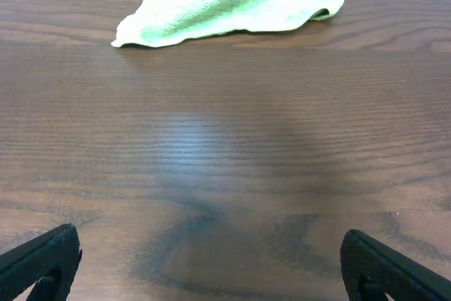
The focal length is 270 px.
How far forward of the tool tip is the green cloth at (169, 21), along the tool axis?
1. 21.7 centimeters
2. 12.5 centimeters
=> 1.
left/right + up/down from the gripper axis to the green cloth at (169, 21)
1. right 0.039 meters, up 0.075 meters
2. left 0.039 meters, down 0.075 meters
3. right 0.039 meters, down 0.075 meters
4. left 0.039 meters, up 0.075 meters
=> 4.
